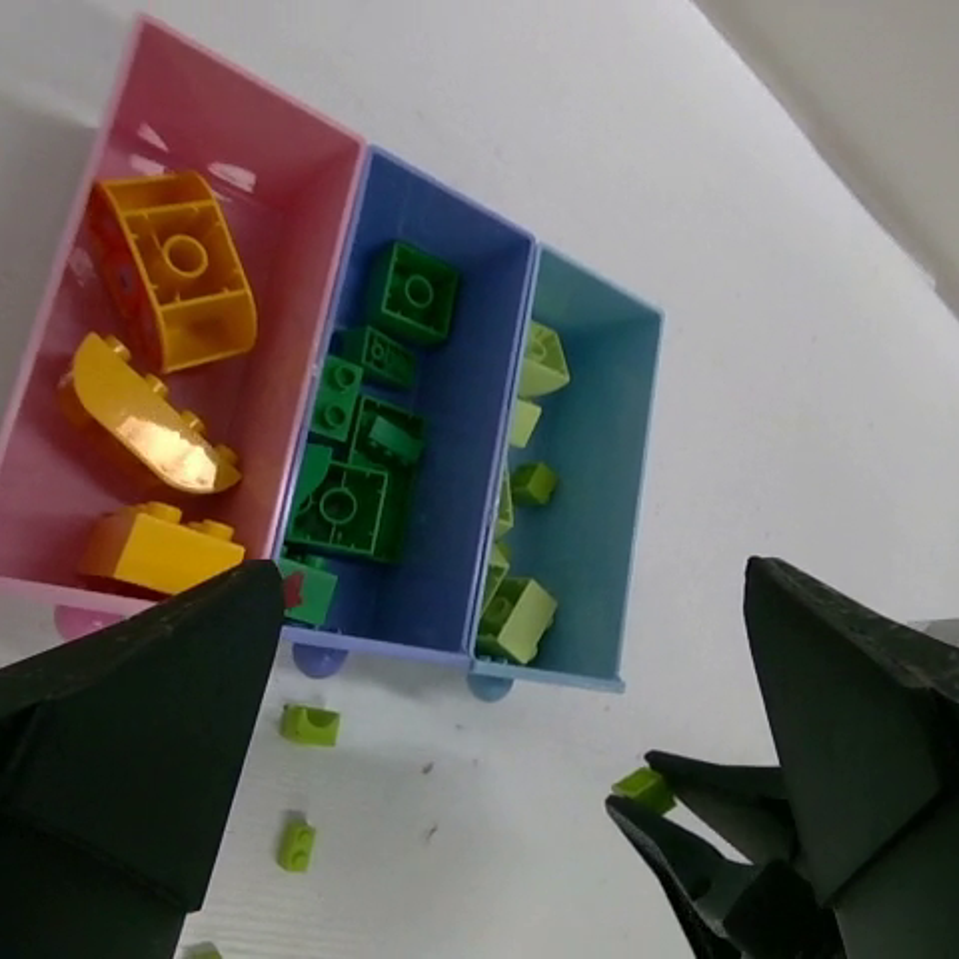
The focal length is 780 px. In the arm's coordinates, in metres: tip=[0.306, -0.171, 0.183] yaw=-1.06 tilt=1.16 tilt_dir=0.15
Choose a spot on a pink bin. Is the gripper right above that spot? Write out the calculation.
Pink bin: at (32, 520)
Where the gripper would land: (221, 590)
Error right in the image ≈ -0.062 m
Error up in the image ≈ 0.022 m
Image right, in the arm's axes = (cos(yaw), sin(yaw)) = (cos(-1.06), sin(-1.06)) = (0.489, -0.872)
Image up, in the arm's axes = (-sin(yaw), cos(yaw)) = (0.872, 0.489)
Move = error right * image right + error up * image up = -0.062 * (0.489, -0.872) + 0.022 * (0.872, 0.489) = (-0.011, 0.065) m
Target = tip + move = (0.306, -0.171) + (-0.011, 0.065) = (0.295, -0.106) m
Length of the move = sqrt((-0.011)^2 + 0.065^2) = 0.066 m
Lined up (within 0.02 m)? 0.066 >= 0.02, so no
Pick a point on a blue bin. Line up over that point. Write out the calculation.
Blue bin: at (474, 300)
Where the gripper would land: (221, 590)
Error right in the image ≈ 0.083 m
Error up in the image ≈ 0.118 m
Image right, in the arm's axes = (cos(yaw), sin(yaw)) = (cos(-1.06), sin(-1.06)) = (0.489, -0.872)
Image up, in the arm's axes = (-sin(yaw), cos(yaw)) = (0.872, 0.489)
Move = error right * image right + error up * image up = 0.083 * (0.489, -0.872) + 0.118 * (0.872, 0.489) = (0.143, -0.015) m
Target = tip + move = (0.306, -0.171) + (0.143, -0.015) = (0.449, -0.186) m
Length of the move = sqrt(0.143^2 + (-0.015)^2) = 0.144 m
Lined up already (within 0.02 m)? 0.144 >= 0.02, so no
